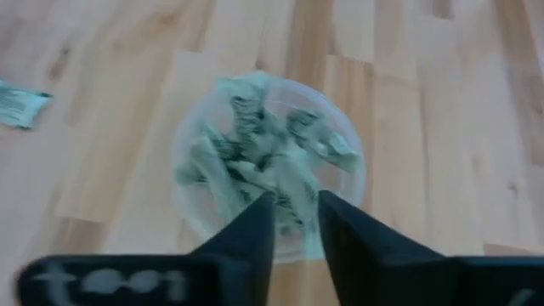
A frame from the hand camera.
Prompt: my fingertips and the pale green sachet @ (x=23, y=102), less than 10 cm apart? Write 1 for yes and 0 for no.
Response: 0

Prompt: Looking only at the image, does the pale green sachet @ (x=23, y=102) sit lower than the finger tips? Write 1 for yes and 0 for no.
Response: 0

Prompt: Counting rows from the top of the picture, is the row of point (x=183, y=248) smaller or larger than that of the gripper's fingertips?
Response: larger

